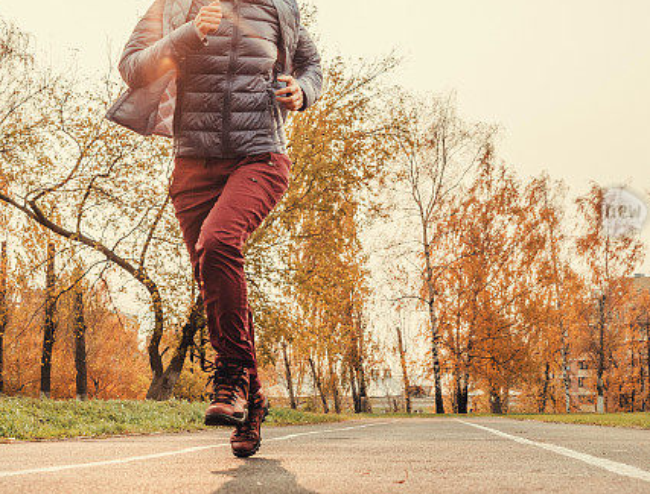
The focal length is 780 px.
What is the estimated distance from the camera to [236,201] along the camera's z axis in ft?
14.3

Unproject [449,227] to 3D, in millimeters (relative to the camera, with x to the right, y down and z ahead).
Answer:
(5921, -962, 36862)

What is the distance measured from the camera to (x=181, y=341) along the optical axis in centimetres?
2351

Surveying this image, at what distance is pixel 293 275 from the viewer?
73.8 ft

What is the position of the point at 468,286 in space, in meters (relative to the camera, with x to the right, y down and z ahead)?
(6.59, 1.80, 35.92)

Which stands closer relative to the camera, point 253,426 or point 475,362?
point 253,426

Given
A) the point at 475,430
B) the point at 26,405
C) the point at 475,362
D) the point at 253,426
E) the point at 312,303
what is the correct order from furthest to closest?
the point at 475,362
the point at 312,303
the point at 26,405
the point at 475,430
the point at 253,426

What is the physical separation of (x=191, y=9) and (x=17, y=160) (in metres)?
20.9

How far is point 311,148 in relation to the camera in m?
22.4

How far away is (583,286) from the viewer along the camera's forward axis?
127 ft

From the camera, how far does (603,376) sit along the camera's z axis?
4670 cm

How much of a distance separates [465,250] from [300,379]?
16.7 metres

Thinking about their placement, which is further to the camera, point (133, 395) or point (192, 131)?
point (133, 395)

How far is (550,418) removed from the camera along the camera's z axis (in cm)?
2441

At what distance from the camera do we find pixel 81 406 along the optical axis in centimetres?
1517

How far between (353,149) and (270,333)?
6.06 metres

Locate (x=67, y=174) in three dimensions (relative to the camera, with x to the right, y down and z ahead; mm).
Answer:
(-7847, -2244, 23710)

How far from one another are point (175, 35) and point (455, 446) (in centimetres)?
366

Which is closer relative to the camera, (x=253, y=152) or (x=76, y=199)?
(x=253, y=152)

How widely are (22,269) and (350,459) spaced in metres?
22.7

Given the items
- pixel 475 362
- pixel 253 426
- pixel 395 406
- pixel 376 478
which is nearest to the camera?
pixel 376 478

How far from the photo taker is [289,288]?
22571 millimetres

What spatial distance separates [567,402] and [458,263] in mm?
18853
